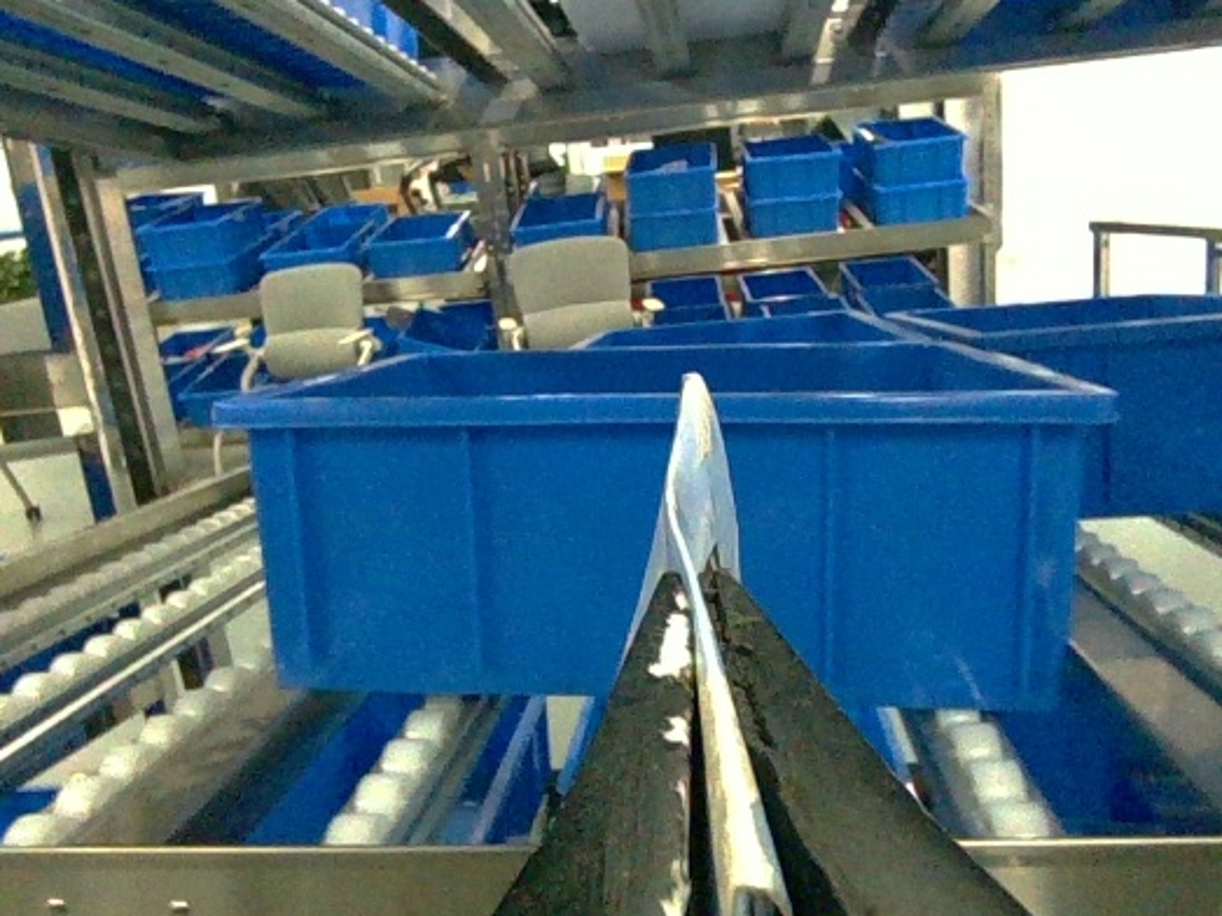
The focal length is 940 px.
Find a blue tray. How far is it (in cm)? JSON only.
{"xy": [484, 561], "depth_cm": 52.2}
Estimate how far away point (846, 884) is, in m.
0.06
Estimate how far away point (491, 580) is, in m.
0.52
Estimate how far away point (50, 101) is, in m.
0.99
